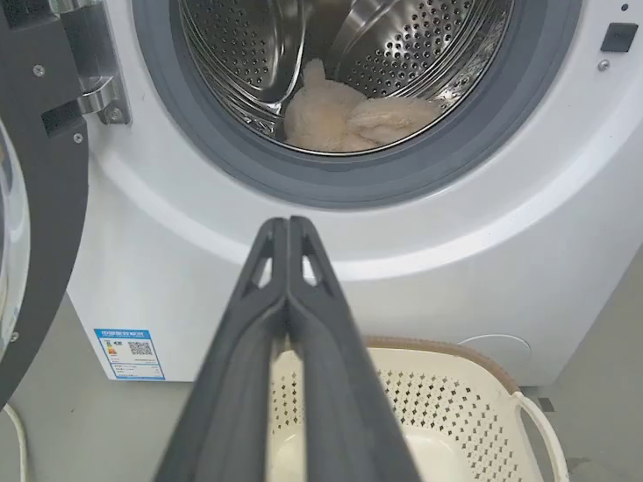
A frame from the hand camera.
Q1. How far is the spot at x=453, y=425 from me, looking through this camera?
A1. 556 mm

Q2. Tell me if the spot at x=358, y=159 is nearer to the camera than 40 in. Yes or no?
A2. yes

